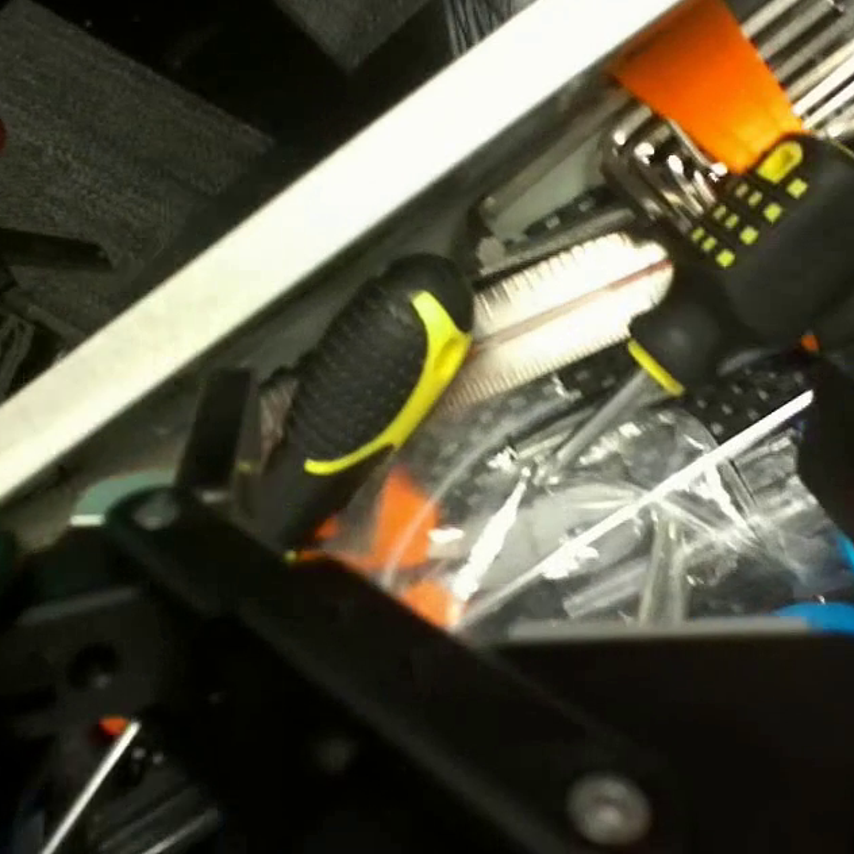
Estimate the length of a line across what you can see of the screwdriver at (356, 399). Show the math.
True size ≈ 3.1 cm
Edge pixels: (304, 357), (405, 438)
Apparent size = sqrt((405 - 304)^2 + (438 - 357)^2) = 129 px
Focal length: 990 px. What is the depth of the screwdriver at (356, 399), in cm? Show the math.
Depth = focal length * true size / apparent size = 990 * 3.1 / 129 = 23.8 cm
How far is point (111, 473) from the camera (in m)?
0.289
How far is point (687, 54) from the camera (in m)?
0.246
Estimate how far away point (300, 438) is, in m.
0.235
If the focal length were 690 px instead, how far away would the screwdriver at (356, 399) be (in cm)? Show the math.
Depth = focal length * true size / apparent size = 690 * 3.1 / 129 = 16.6 cm
